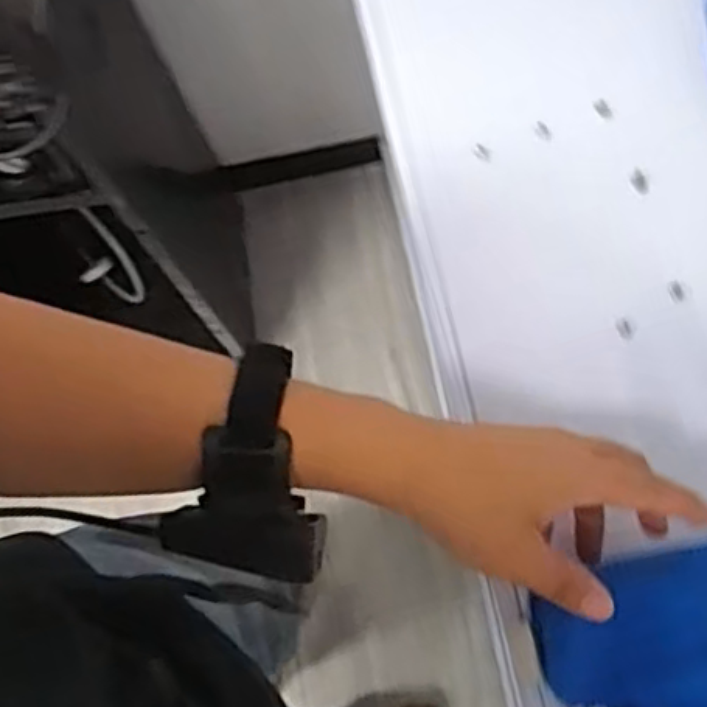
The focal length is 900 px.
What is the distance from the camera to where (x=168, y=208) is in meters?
1.612

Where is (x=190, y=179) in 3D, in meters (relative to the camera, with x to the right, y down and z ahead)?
(-0.253, -0.275, 1.543)

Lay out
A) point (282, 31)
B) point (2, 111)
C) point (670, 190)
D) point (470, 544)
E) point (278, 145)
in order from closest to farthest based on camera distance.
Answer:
1. point (470, 544)
2. point (670, 190)
3. point (2, 111)
4. point (282, 31)
5. point (278, 145)

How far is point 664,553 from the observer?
1.409 ft

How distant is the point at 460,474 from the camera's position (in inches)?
15.40

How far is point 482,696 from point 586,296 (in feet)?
3.404

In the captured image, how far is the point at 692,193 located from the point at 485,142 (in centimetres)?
12.8

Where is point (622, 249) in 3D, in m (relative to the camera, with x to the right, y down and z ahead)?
(0.159, -0.062, 0.520)

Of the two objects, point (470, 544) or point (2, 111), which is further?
point (2, 111)

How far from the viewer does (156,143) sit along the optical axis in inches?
56.33

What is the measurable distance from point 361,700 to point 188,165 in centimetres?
86.6

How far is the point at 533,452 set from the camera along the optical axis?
397 mm

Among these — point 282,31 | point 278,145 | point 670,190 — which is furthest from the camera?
point 278,145

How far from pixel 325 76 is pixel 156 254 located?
52.3 cm

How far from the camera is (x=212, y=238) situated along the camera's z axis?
5.474ft

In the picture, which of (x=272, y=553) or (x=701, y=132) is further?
(x=701, y=132)

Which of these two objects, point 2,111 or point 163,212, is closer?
point 2,111

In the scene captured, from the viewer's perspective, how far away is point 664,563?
425mm

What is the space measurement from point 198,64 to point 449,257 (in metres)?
0.981

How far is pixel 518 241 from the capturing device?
53.9cm

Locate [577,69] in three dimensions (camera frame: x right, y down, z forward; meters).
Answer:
(0.139, -0.174, 0.556)

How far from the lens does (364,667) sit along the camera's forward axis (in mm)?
1397

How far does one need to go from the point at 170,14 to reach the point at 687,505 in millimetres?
1161
